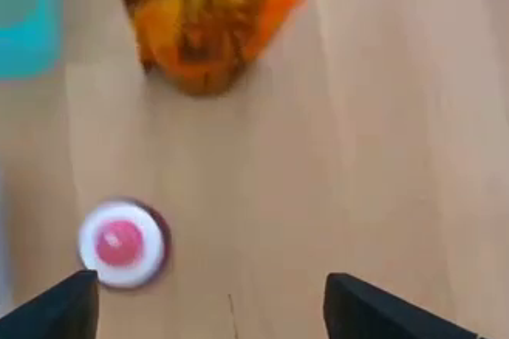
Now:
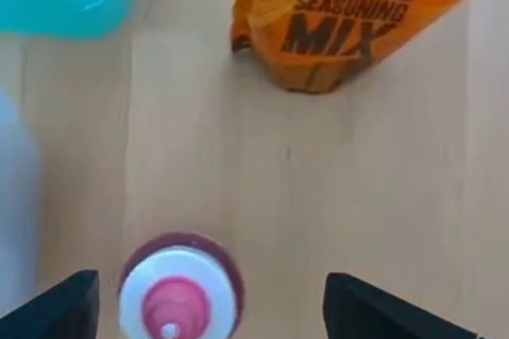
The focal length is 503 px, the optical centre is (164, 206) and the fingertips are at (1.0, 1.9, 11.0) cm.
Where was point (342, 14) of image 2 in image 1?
[214, 31]
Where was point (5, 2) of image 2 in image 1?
out of view
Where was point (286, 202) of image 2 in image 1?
[206, 188]
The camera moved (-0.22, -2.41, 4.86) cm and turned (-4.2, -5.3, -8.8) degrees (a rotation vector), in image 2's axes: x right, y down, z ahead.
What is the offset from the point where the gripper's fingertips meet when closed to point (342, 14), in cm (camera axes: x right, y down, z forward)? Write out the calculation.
In image 1: (214, 31)
Lens distortion: small
Without the rotation = (214, 31) rotated by (4.2, 5.3, 8.8) degrees = (294, -1)
Shift in x = 294 − 342 = -48 px
Pixels from centre = 294 − 164 = 130 px
Depth = (focal length × move right − pixels from centre × move ahead) ÷ shift = (503 × (-0.22) − 130 × 4.86) ÷ (-48) = (-110.66 − 631.8) ÷ (-48) = -742.46 ÷ (-48) = 15.5 cm
Right of the camera = (x − centre x) × depth ÷ focal length = (342 − 164) × 15.5 ÷ 503 = 5.5 cm
Down from the camera = (y − centre y) × depth ÷ focal length = (14 − 206) × 15.5 ÷ 503 = -5.9 cm
From the fingertips = (right, down, depth) − fingertips = (5.5, -5.9, 15.5) − (1.0, 1.9, 11.0) = (4.5, -7.8, 4.5) cm
Is that point where the fingertips would close? no
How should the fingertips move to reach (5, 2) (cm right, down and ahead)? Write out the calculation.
In image 1: out of view, so can't triangulate
Estimated depth ≈ 18.5 cm
Right of the camera = (x − centre x) × depth ÷ focal length = (5 − 164) × 18.5 ÷ 503 = -5.8 cm
Down from the camera = (y − centre y) × depth ÷ focal length = (2 − 206) × 18.5 ÷ 503 = -7.5 cm
From the fingertips = (right, down, depth) − fingertips = (-5.8, -7.5, 18.5) − (1.0, 1.9, 11.0) = (-6.8, -9.4, 7.5) cm
Is that point where the fingertips would close? no
